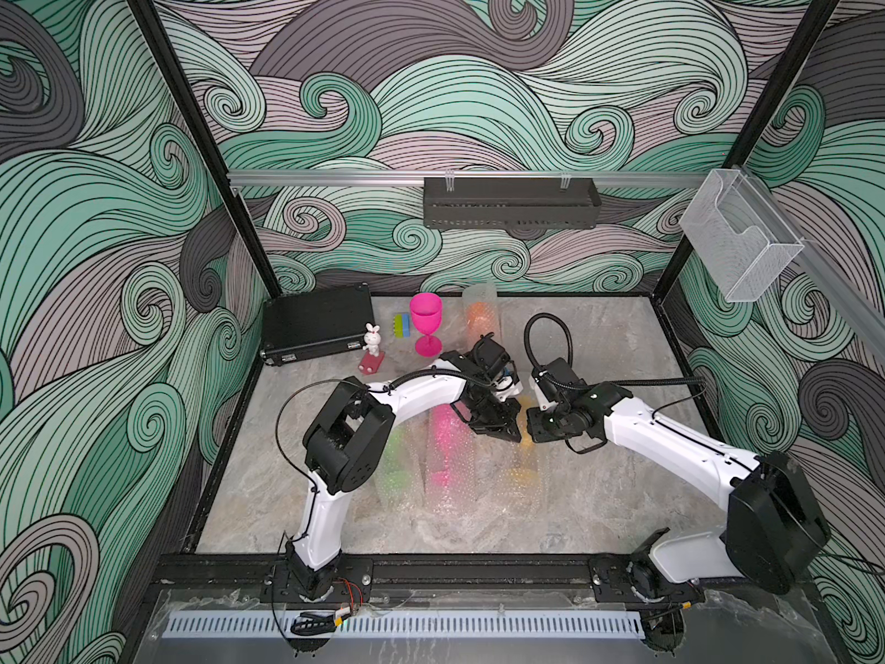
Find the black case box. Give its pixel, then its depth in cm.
(338, 318), 116.0 cm
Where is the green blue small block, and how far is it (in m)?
(400, 323), 1.164 m
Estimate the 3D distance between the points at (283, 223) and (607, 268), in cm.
94.1
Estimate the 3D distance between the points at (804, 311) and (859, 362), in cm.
13.5
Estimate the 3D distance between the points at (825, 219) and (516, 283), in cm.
70.3
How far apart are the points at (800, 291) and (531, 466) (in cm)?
62.6
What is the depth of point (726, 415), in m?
0.98
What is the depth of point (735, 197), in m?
0.91
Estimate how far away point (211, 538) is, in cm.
80.2
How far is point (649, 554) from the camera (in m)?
0.64
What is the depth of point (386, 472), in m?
0.79
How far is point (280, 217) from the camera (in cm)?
107.8
